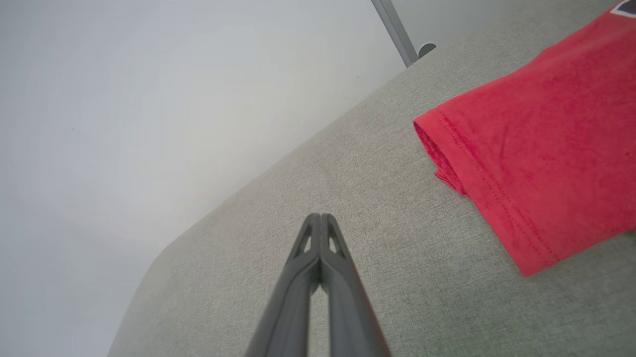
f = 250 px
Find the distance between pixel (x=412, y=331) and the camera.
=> About 0.153 m
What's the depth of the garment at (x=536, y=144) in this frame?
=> About 0.144 m
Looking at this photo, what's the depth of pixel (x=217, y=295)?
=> About 0.312 m
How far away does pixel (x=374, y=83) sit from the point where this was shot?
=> About 0.578 m
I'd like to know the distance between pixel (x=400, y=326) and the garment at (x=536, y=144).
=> About 0.143 m
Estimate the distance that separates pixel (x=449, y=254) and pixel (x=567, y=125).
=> About 0.104 m
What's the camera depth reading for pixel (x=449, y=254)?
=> About 0.163 m
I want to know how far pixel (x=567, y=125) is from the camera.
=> About 0.136 m
